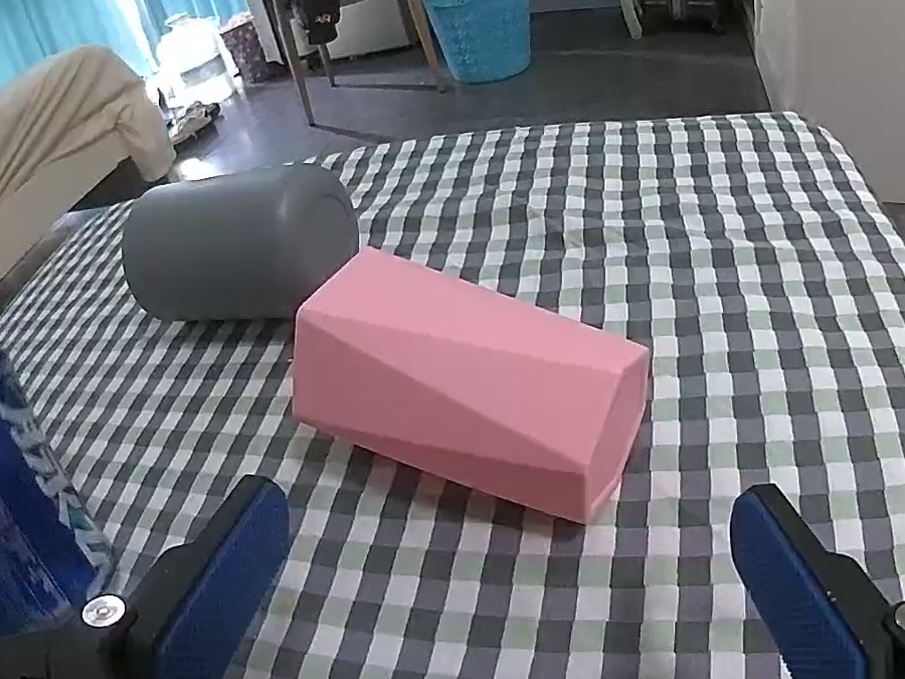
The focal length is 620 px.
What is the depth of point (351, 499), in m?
0.199
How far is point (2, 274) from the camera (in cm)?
109.1
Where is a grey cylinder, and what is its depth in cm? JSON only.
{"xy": [246, 245], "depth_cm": 24.0}
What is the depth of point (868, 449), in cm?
17.4
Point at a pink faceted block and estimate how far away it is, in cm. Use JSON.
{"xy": [475, 386], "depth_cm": 16.0}
